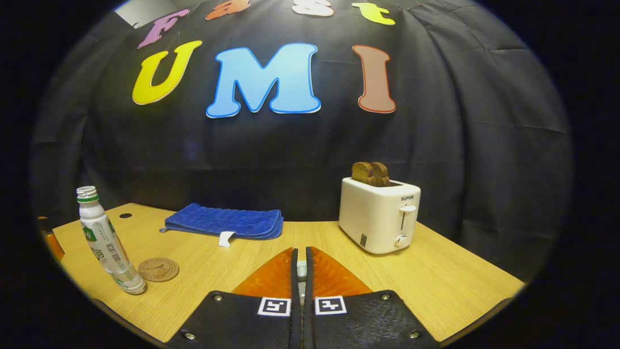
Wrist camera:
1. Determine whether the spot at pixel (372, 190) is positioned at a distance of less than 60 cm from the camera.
yes
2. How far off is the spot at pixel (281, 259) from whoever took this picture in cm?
11.7
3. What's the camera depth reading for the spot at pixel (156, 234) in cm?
33.0
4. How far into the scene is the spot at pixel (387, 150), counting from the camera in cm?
56.8
